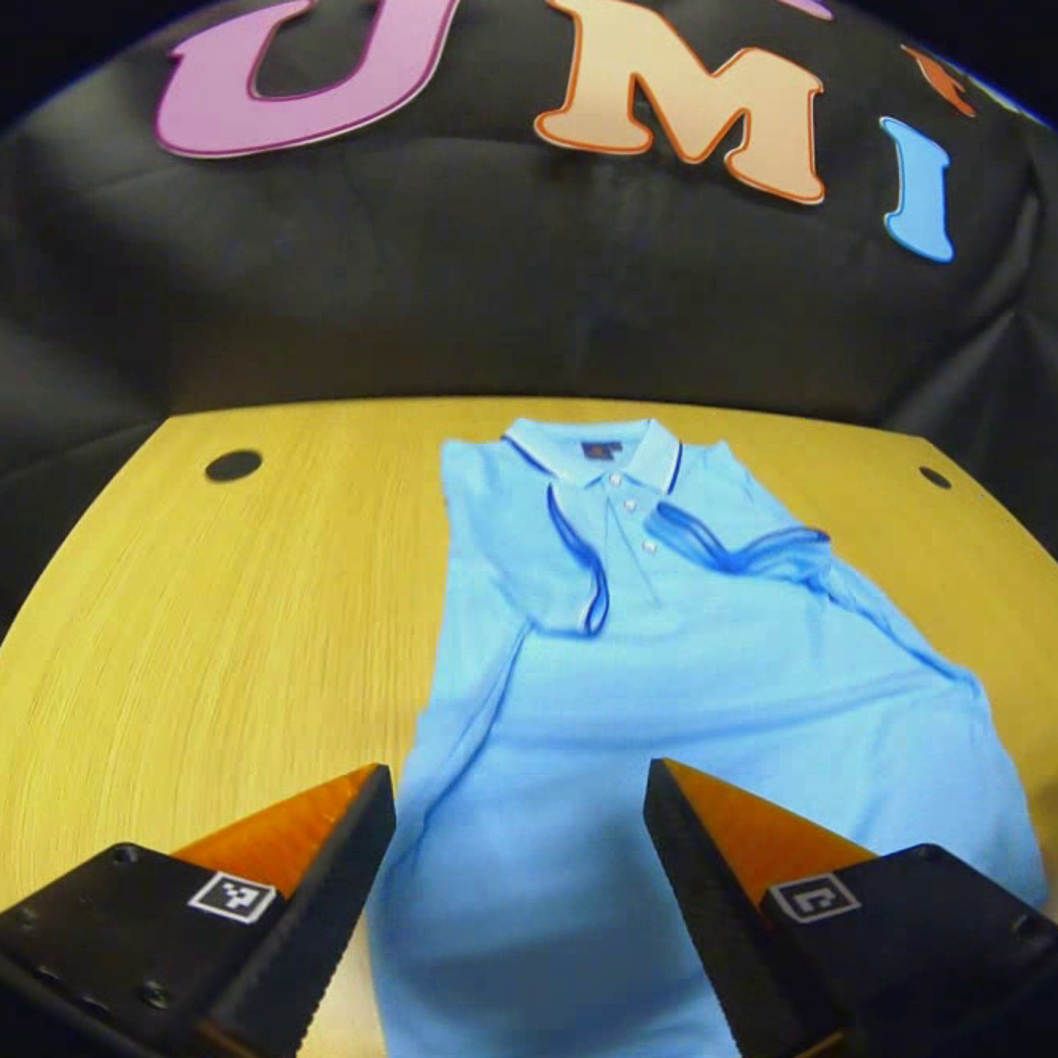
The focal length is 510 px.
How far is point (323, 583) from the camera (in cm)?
28.1
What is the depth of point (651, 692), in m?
0.24
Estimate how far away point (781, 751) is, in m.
0.21
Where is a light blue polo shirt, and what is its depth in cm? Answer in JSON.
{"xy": [662, 627], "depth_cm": 27.3}
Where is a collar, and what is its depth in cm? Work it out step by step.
Position in the image: (543, 441)
Edges: (512, 444), (680, 457)
Apparent size = √((680 − 512)² + (457 − 444)²) = 169 px
Actual size ≈ 14.3 cm
Distance = focal length × actual size ÷ apparent size = 510 × 14.3 ÷ 169 = 43.2 cm
